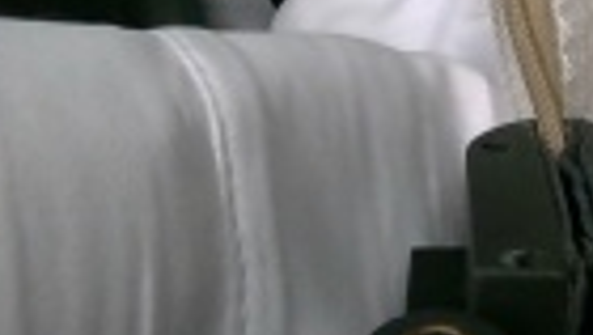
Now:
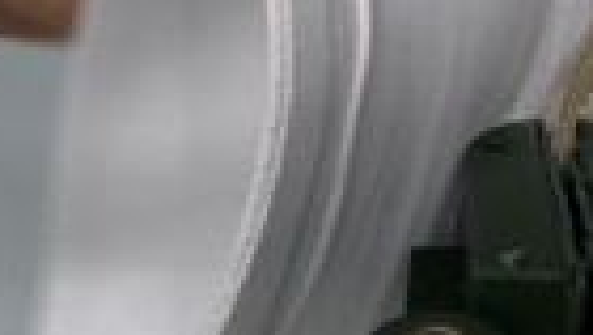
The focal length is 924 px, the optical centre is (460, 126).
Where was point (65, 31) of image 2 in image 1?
moved
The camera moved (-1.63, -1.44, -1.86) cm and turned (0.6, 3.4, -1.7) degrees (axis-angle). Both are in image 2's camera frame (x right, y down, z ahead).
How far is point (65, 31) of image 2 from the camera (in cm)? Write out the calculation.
Same point in image 1: it moved, so can't triangulate
Estimated depth ≈ 17.1 cm
